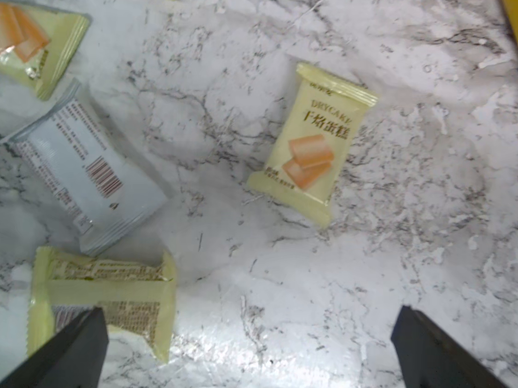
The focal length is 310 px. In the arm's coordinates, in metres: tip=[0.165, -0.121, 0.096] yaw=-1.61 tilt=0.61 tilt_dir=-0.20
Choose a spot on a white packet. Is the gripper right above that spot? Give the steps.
White packet: at (108, 194)
Going straight down, the gripper lands at: (229, 260)
Offset right in the picture ≈ -0.070 m
Offset up in the picture ≈ 0.038 m
Picture right, in the arm's axes = (cos(yaw), sin(yaw)) = (cos(-1.61), sin(-1.61)) = (-0.039, -0.999)
Picture up, in the arm's axes = (-sin(yaw), cos(yaw)) = (0.999, -0.039)
Move = offset right × picture right + offset up × picture up = -0.070 × (-0.039, -0.999) + 0.038 × (0.999, -0.039) = (0.041, 0.068) m
New position = tip + move = (0.165, -0.121) + (0.041, 0.068) = (0.206, -0.053) m
Length of the move = √(0.041² + 0.068²) = 0.079 m
Lined up (within 0.02 m)? 0.079 ≥ 0.02, so no
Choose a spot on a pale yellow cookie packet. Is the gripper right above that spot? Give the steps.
Pale yellow cookie packet: at (307, 157)
Going straight down, the gripper lands at: (229, 260)
Offset right in the picture ≈ 0.046 m
Offset up in the picture ≈ 0.058 m
Picture right, in the arm's axes = (cos(yaw), sin(yaw)) = (cos(-1.61), sin(-1.61)) = (-0.039, -0.999)
Picture up, in the arm's axes = (-sin(yaw), cos(yaw)) = (0.999, -0.039)
Move = offset right × picture right + offset up × picture up = 0.046 × (-0.039, -0.999) + 0.058 × (0.999, -0.039) = (0.056, -0.048) m
New position = tip + move = (0.165, -0.121) + (0.056, -0.048) = (0.221, -0.169) m
Length of the move = √(0.056² + (-0.048)²) = 0.074 m
Lined up (within 0.02 m)? 0.074 ≥ 0.02, so no
